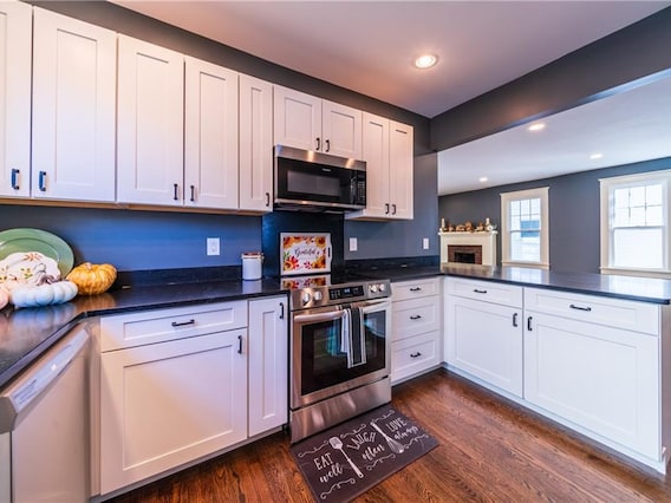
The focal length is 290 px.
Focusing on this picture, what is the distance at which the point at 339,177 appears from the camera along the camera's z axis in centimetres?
225

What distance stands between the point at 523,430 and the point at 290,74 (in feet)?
10.0

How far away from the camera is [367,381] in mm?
2071

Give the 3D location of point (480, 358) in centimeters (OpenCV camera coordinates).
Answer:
(119, 87, 233)

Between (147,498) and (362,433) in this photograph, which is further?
(362,433)

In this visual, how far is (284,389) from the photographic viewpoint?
1.79m

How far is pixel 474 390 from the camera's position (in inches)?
92.2

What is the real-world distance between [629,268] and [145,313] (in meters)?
7.20

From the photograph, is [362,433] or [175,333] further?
[362,433]

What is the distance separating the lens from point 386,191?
8.60 feet

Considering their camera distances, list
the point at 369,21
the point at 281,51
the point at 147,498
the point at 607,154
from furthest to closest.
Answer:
the point at 607,154 → the point at 281,51 → the point at 369,21 → the point at 147,498

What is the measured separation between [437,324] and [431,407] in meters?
0.72

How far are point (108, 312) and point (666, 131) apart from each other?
19.3 feet

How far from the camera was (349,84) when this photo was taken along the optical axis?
2530 mm

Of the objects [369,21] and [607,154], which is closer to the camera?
[369,21]

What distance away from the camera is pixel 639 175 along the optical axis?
4.81m

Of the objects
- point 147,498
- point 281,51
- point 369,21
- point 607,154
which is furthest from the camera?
point 607,154

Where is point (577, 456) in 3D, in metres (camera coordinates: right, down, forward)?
(1.38, 1.17, 1.60)

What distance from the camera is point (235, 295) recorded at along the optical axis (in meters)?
1.62

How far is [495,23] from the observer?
5.64 ft

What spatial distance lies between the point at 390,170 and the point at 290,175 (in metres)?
1.04

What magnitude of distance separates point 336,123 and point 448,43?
93 cm

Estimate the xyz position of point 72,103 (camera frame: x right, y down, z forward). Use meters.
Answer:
(-1.30, -0.74, 1.52)
